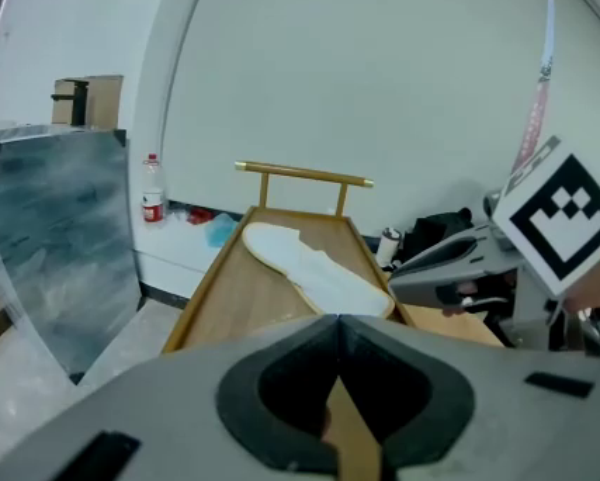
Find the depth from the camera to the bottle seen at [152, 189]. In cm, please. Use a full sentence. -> The estimated depth of the bottle seen at [152, 189] from the camera is 79.6 cm.
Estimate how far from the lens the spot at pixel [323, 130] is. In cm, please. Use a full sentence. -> The spot at pixel [323, 130] sits 73.8 cm from the camera.
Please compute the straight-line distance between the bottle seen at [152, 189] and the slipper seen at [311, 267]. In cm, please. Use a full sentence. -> The real-world distance between the bottle seen at [152, 189] and the slipper seen at [311, 267] is approximately 81.6 cm.
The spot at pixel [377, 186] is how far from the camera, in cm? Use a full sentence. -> The z-distance from the camera to the spot at pixel [377, 186] is 82.4 cm.
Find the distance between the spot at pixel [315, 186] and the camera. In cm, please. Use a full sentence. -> Seen from the camera, the spot at pixel [315, 186] lies at a depth of 84.3 cm.
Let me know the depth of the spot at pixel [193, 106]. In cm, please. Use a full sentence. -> The spot at pixel [193, 106] sits 72.7 cm from the camera.
